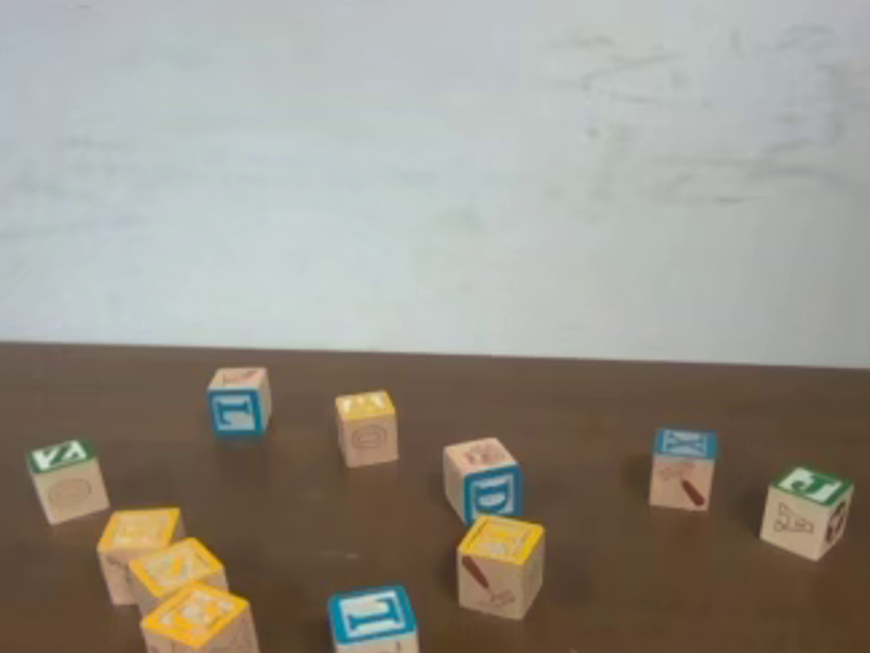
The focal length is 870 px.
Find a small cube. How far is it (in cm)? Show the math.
Pixel: (804, 519)
Opposite edges: (792, 552), (819, 471)
Size in pixels = √((819 - 792)² + (552 - 471)²) = 85 px
True size ≈ 4.2 cm
Distance = focal length · true size / size in pixels = 870 · 4.2 / 85 = 43.0 cm
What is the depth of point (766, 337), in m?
0.605
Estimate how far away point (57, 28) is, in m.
0.548
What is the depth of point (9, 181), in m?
0.600
